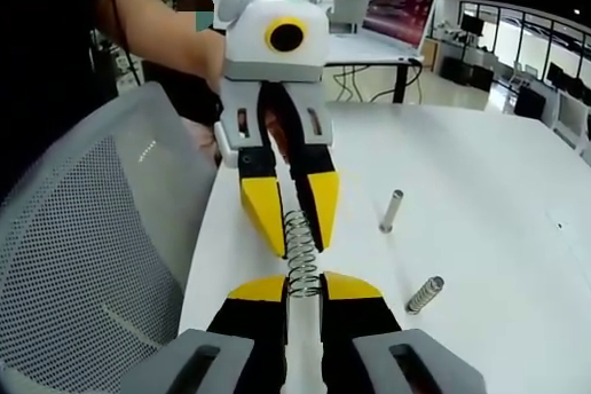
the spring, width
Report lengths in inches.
0.7 in

